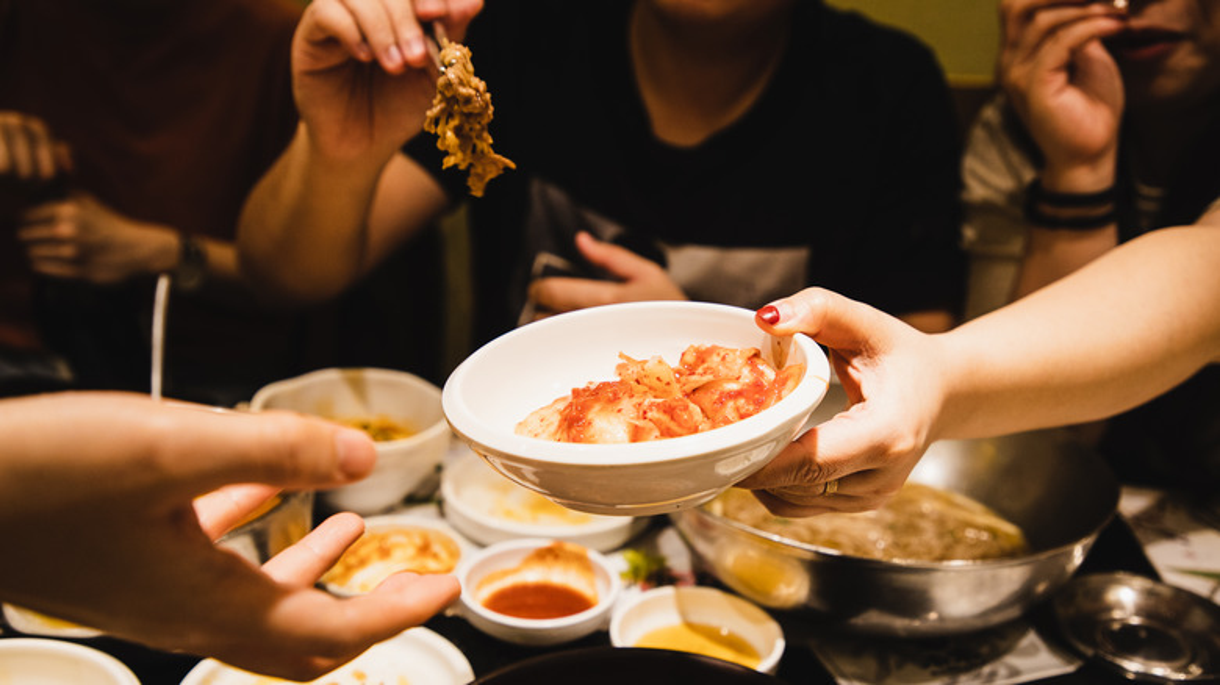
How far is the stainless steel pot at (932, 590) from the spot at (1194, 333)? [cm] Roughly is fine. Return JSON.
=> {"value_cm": 27}
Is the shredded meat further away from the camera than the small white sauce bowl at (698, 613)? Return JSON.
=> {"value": false}
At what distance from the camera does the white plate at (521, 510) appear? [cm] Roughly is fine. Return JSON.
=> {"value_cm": 69}
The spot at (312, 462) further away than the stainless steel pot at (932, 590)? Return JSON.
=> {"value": false}
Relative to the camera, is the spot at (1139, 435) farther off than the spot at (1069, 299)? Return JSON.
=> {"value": true}
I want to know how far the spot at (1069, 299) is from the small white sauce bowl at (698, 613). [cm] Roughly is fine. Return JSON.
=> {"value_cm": 31}
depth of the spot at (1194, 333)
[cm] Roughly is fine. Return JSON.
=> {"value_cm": 61}
